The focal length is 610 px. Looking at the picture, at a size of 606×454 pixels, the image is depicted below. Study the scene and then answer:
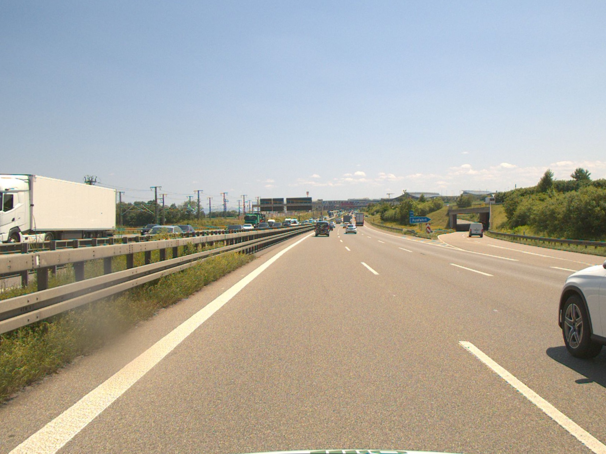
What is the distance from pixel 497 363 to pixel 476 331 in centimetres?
212

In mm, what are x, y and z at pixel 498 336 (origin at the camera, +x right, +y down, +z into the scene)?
(2782, 1485, 8613)

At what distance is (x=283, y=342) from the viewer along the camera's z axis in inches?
317

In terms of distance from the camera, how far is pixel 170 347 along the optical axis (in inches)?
300

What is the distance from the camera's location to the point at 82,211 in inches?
1612

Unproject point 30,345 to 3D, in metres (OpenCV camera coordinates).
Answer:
(-2.60, 1.08, 5.96)

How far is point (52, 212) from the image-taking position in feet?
120

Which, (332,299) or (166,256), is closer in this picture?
(332,299)

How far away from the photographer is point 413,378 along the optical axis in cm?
616

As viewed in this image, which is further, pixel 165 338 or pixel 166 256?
pixel 166 256

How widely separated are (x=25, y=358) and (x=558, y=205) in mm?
66924

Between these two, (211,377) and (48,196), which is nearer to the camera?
(211,377)

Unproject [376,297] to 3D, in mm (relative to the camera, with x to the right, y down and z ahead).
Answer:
(1590, 1457, 13217)

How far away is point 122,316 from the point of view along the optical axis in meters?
8.52

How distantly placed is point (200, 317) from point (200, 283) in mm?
4208

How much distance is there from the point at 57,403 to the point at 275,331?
3944mm

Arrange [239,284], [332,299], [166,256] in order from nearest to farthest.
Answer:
[332,299]
[166,256]
[239,284]

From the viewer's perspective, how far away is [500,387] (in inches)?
231

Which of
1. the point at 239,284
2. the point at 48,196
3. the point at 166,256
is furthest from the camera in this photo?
the point at 48,196

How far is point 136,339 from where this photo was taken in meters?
8.21

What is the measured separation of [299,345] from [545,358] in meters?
3.00

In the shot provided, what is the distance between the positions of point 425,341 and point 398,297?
16.7ft

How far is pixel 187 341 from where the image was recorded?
26.7ft
